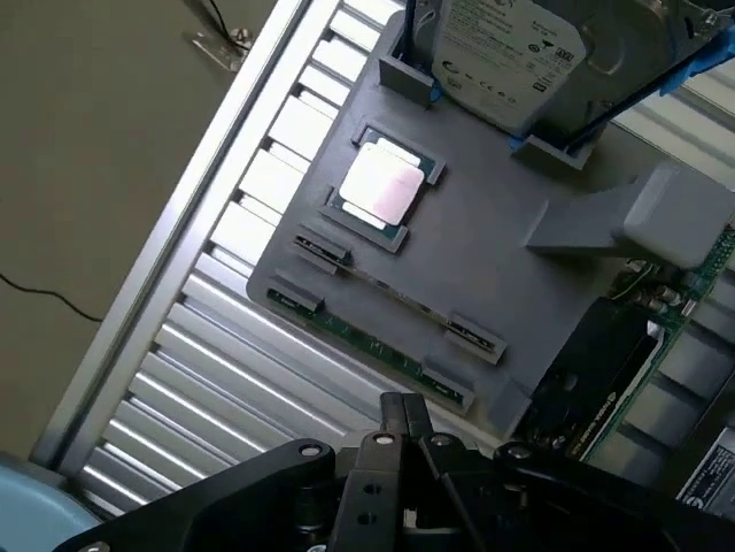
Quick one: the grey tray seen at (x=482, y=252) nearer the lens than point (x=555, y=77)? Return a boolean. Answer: false
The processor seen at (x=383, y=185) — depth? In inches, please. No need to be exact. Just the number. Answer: 11
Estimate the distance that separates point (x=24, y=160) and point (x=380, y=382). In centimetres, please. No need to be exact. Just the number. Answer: 139
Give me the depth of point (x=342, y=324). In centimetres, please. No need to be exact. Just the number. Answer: 29
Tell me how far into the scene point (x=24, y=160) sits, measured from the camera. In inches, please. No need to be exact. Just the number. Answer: 49
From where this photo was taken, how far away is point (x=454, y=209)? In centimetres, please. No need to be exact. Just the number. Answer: 29
